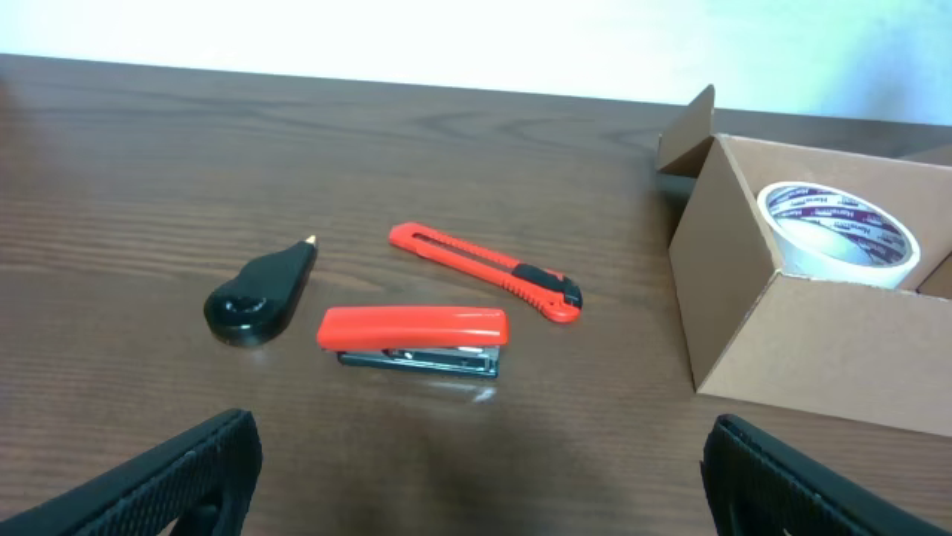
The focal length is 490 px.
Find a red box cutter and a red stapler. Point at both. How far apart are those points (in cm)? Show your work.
Red box cutter: pixel (543, 288), depth ≈ 31.9 cm
Red stapler: pixel (408, 337), depth ≈ 25.6 cm
Difference across the image ≈ 8.3 cm
Depth difference = 31.9 - 25.6 = 6.3 cm
Distance = √(difference across the image² + depth difference²) = √(8.3² + 6.3²) = 10.4 cm
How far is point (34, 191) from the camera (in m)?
0.376
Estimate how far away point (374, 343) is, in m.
0.259
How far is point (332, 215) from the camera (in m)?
0.381
